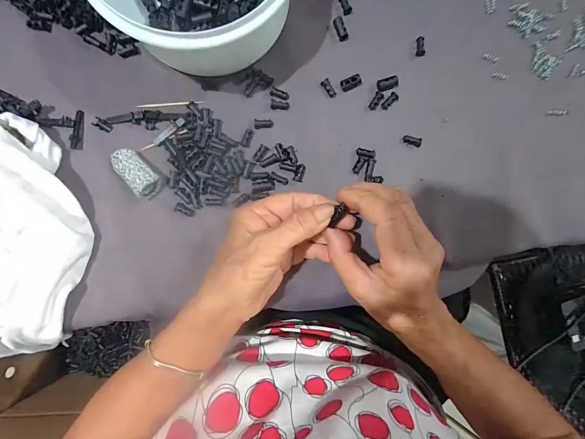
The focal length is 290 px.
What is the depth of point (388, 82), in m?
0.270
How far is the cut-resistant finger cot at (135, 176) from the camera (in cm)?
25.8
